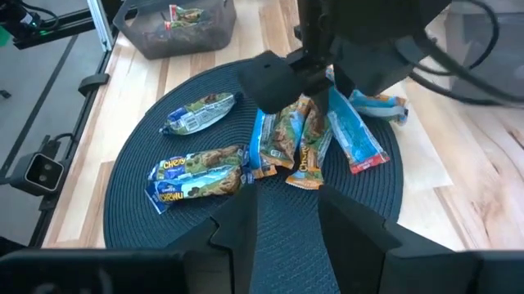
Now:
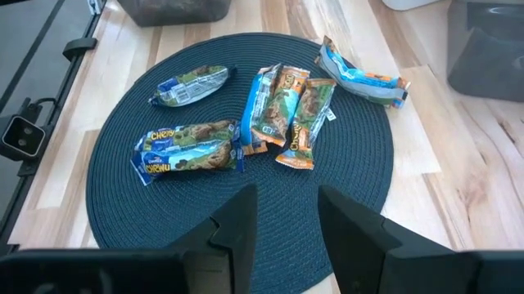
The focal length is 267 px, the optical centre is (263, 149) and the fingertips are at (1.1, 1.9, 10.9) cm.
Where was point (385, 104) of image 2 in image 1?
[389, 121]
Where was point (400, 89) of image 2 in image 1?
[400, 107]
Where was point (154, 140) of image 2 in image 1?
[166, 168]
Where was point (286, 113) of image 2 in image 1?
[293, 136]
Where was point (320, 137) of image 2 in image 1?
[328, 157]
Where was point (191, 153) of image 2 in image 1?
[202, 179]
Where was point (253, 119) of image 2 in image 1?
[261, 143]
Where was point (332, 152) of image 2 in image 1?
[340, 171]
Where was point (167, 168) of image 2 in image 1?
[180, 196]
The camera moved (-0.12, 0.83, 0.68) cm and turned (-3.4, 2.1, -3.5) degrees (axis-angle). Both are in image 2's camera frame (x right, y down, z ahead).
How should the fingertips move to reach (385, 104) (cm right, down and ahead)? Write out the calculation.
Same point in image 1: (389, 121)
Lens distortion: small
With the camera's turn undone = (389, 121) rotated by (3.4, -2.1, 3.5) degrees = (380, 113)
Shift in y = 113 - 104 = 9 px, too small to triangulate
Depth ~ 31.5 cm
Right of the camera = (x - centre x) * depth / focal length = (385 - 263) * 31.5 / 267 = 14.4 cm
Down from the camera = (y - centre y) * depth / focal length = (104 - 149) * 31.5 / 267 = -5.3 cm
Offset = (right, down, depth) - fingertips = (14.4, -5.3, 31.5) - (1.1, 1.9, 10.9) = (13.3, -7.2, 20.6) cm
Would closing now pinch that exact spot? no
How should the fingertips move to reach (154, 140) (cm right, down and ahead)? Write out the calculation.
Same point in image 1: (166, 168)
Lens distortion: small
With the camera's turn undone = (166, 168) rotated by (3.4, -2.1, 3.5) degrees = (154, 146)
Shift in y = 146 - 140 = 6 px, too small to triangulate
Depth ~ 32.7 cm
Right of the camera = (x - centre x) * depth / focal length = (154 - 263) * 32.7 / 267 = -13.3 cm
Down from the camera = (y - centre y) * depth / focal length = (140 - 149) * 32.7 / 267 = -1.1 cm
Offset = (right, down, depth) - fingertips = (-13.3, -1.1, 32.7) - (1.1, 1.9, 10.9) = (-14.4, -3.0, 21.8) cm
Would closing now pinch that exact spot? no
